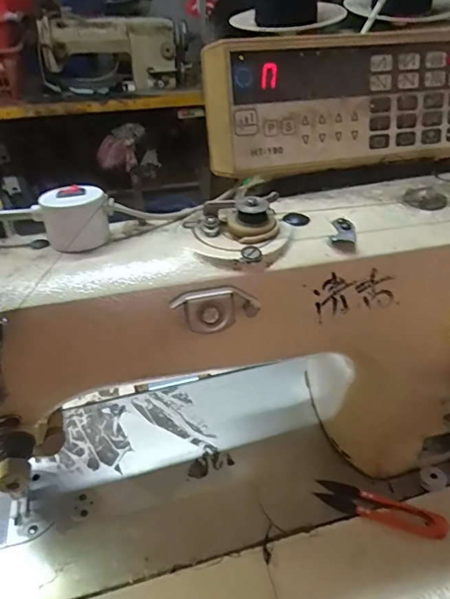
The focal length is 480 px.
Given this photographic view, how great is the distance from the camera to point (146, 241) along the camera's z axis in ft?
0.92

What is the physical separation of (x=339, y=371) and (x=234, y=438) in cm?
11.8

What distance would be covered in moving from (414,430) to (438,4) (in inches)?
17.52

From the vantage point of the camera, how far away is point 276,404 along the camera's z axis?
0.47 meters

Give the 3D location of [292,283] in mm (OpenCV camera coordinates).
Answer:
(38, -9, 269)

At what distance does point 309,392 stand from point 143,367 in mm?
252

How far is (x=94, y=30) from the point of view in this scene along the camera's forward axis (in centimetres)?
144.2

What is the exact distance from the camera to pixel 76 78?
1.53 meters

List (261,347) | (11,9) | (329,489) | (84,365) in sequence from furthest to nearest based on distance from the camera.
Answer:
(11,9) > (329,489) > (261,347) > (84,365)

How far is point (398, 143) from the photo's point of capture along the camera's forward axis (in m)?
0.34

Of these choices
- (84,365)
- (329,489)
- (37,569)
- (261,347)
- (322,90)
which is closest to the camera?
(84,365)

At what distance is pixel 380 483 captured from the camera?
40.6cm

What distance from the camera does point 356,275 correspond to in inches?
10.93

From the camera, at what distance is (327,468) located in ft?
1.36

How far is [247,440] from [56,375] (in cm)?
23.0

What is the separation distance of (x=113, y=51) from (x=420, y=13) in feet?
4.40

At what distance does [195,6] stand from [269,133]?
1421 millimetres

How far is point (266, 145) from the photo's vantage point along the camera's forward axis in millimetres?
320

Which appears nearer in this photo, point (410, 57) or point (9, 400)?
point (9, 400)

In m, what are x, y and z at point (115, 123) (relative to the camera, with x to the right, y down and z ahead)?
(-0.362, -0.580, 1.562)

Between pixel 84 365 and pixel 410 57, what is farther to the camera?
pixel 410 57

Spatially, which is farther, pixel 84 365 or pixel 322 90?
pixel 322 90

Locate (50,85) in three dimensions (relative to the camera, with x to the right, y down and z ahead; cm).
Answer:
(-53.0, -65.4, 144.0)
